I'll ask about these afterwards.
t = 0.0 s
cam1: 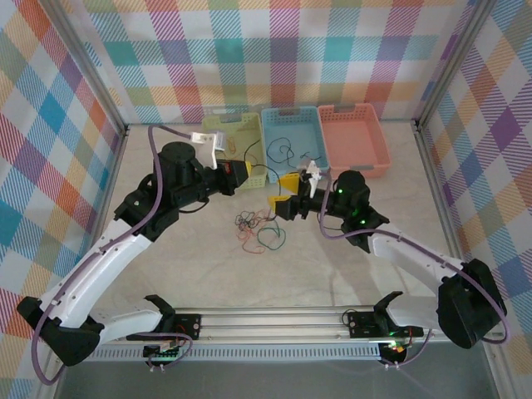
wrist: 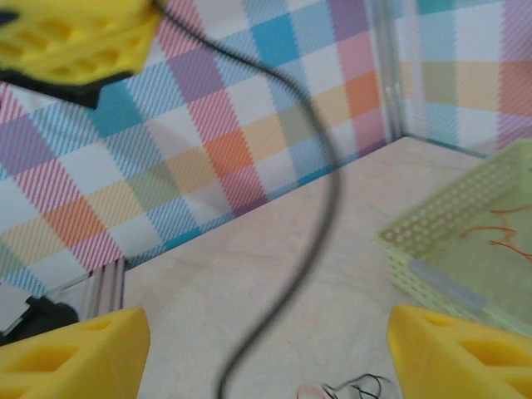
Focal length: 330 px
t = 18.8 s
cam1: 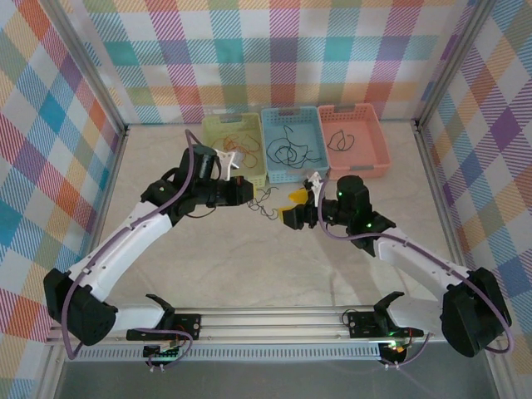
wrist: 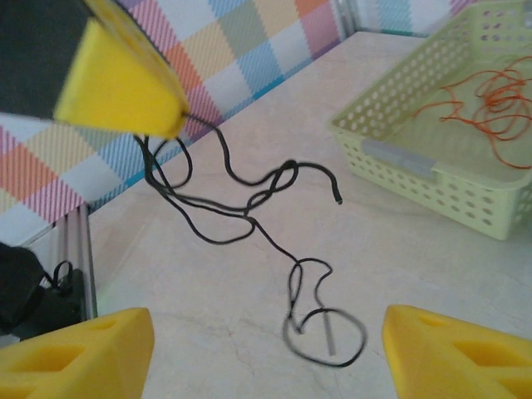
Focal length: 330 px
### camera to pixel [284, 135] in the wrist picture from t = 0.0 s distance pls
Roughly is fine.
Approximately 29 inches.

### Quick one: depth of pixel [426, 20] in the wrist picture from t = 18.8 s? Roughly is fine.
Approximately 24 inches.

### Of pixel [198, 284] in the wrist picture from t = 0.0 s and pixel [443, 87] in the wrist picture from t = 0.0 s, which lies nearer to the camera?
Pixel [198, 284] in the wrist picture from t = 0.0 s.

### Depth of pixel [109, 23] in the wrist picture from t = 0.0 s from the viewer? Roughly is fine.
Approximately 4 inches.

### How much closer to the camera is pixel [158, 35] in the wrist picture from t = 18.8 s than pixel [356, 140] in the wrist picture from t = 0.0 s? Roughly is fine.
8 inches.

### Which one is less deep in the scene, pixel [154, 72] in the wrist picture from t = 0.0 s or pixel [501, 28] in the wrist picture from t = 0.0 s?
Pixel [501, 28] in the wrist picture from t = 0.0 s.

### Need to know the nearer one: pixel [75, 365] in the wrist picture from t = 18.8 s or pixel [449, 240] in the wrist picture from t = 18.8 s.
Pixel [75, 365] in the wrist picture from t = 18.8 s.

